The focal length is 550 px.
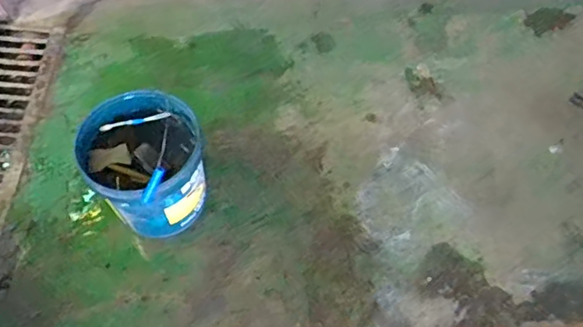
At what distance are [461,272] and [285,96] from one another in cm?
78.2

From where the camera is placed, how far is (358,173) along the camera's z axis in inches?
66.98

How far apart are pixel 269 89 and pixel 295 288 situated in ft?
2.26

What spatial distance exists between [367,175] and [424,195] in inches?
7.19

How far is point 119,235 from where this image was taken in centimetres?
164.0

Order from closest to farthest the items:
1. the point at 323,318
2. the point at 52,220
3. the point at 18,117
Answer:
the point at 323,318, the point at 52,220, the point at 18,117

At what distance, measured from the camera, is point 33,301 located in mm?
1460

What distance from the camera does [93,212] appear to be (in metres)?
1.63

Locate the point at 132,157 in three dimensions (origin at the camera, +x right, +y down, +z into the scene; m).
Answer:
(-0.404, -0.015, 1.398)

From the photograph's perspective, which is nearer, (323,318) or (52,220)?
(323,318)

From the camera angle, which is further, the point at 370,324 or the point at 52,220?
the point at 52,220

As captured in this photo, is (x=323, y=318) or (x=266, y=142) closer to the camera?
(x=323, y=318)

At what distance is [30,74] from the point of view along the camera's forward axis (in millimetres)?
1937

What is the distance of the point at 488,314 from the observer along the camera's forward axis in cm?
155.1

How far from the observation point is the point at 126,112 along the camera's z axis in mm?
1453

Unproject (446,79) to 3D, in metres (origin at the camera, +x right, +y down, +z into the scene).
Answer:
(0.565, -0.307, 2.005)

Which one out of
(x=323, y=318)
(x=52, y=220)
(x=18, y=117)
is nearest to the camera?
(x=323, y=318)

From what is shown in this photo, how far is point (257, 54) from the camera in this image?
179.7 cm

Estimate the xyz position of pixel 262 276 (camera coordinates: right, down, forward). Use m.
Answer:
(-0.079, 0.305, 1.486)

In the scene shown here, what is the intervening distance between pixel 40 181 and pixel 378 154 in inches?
41.41

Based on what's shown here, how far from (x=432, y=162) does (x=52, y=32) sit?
1.43 metres

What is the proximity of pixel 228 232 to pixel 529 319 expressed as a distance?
896 mm

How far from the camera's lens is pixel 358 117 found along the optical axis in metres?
1.77
